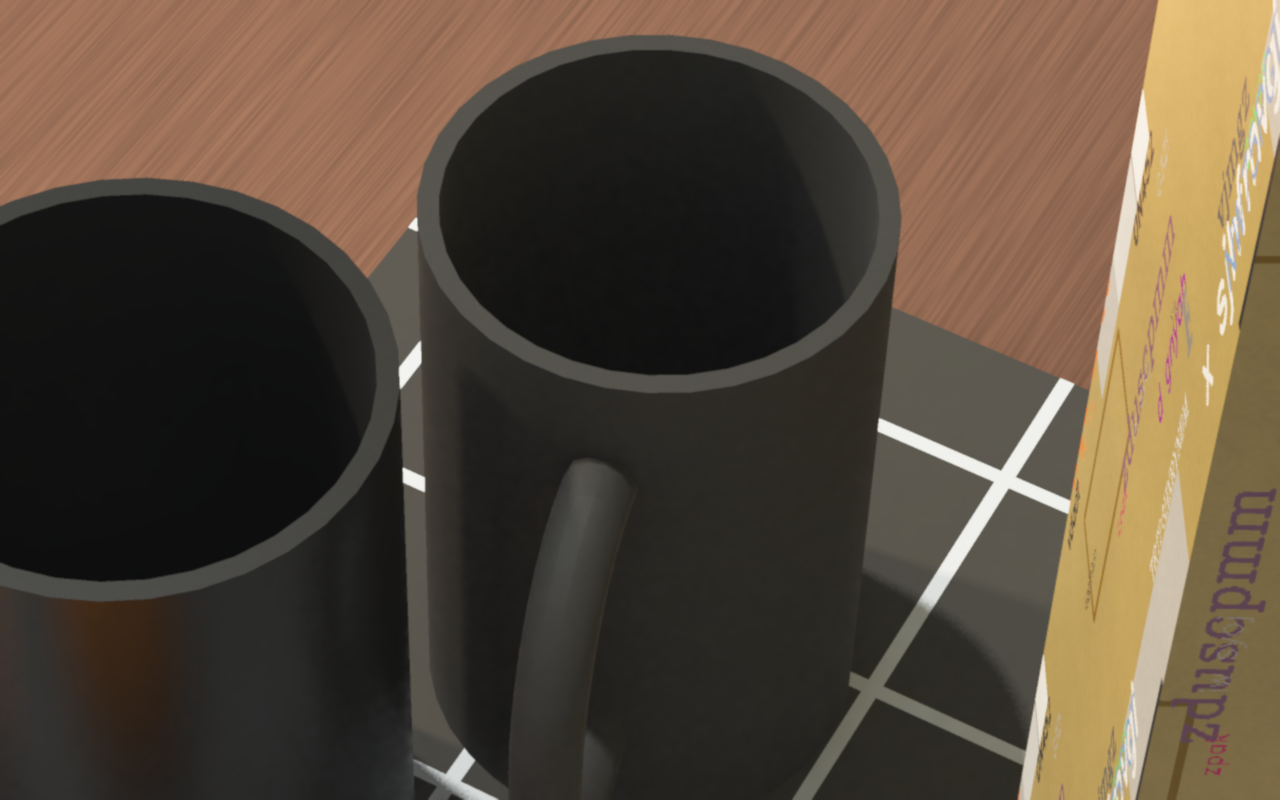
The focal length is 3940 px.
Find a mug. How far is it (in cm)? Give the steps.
Pixel: (640, 476)
Edge pixels: (423, 417), (878, 417)
Size in the image = 878 - 423 = 455 px
True size: about 6.4 cm
Depth = focal length * true size / size in the image = 3940 * 6.4 / 455 = 55.4 cm
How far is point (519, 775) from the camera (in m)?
0.524
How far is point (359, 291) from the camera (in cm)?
51.6
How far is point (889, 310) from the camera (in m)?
0.540
